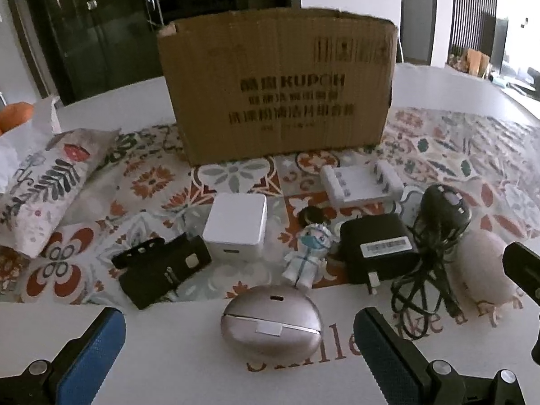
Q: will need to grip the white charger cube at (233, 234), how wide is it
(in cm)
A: 4.6
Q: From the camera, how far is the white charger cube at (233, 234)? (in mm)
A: 204
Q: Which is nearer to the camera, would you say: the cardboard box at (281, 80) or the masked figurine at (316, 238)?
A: masked figurine
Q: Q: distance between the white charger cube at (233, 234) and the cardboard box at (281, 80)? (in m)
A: 0.146
